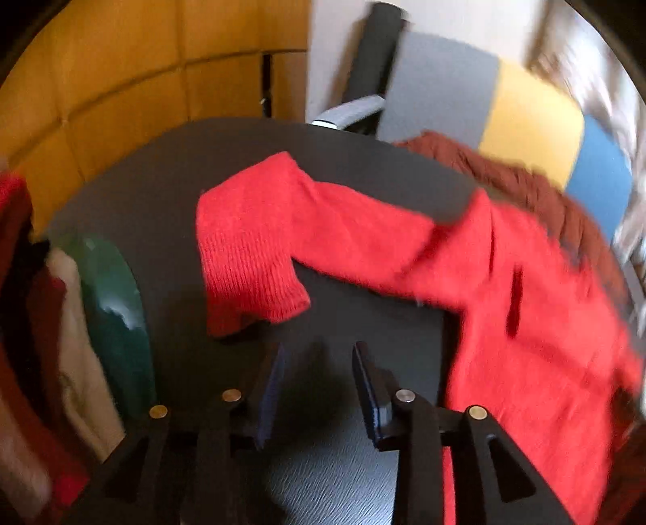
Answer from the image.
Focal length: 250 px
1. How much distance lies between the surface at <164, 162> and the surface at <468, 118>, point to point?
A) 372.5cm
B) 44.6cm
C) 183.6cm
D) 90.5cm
D
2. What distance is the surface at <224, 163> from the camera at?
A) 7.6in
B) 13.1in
B
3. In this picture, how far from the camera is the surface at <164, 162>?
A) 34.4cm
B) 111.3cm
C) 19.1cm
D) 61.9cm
A
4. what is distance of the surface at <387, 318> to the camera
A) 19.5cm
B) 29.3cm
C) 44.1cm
A
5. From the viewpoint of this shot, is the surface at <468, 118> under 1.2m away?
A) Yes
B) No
A
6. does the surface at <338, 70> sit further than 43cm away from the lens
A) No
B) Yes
B
